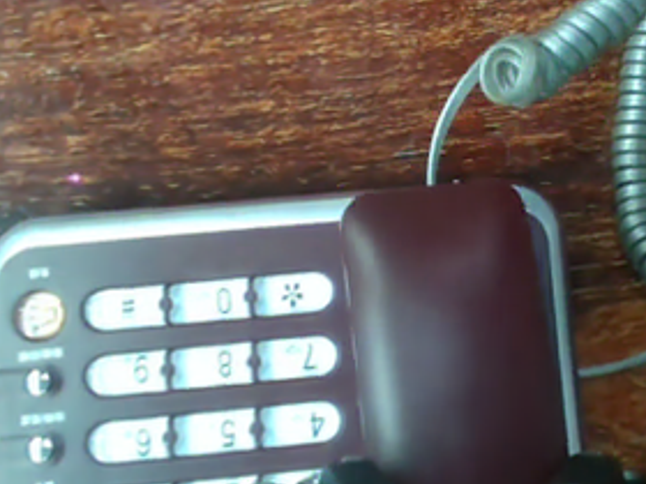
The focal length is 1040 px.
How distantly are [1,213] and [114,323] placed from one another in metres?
0.062

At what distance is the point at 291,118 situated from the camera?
330mm

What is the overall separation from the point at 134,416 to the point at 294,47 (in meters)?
0.119

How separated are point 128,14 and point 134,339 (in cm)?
10.1

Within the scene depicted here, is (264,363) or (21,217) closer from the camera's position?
(264,363)

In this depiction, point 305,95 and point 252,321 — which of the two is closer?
point 252,321

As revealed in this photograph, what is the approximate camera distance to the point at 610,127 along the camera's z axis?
1.044 ft

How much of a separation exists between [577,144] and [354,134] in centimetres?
7.1

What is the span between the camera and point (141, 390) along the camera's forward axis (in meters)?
0.305

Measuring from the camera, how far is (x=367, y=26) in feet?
1.064

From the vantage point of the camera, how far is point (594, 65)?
317mm

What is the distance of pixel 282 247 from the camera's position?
0.992ft

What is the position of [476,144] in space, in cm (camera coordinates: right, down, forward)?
(4.8, -3.1, 32.3)

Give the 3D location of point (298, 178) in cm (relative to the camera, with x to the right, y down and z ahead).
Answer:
(-0.7, -2.0, 33.1)

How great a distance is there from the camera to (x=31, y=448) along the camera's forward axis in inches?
12.10

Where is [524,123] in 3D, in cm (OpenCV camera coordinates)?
(6.3, -3.7, 32.1)

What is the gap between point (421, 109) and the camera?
12.79 inches

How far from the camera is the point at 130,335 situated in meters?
0.307

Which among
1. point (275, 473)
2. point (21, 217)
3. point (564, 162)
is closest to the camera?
point (275, 473)

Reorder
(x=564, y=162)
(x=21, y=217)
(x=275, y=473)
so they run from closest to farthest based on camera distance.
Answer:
(x=275, y=473) → (x=564, y=162) → (x=21, y=217)

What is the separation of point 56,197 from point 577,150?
163 mm

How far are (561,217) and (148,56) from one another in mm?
138

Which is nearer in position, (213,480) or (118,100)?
(213,480)
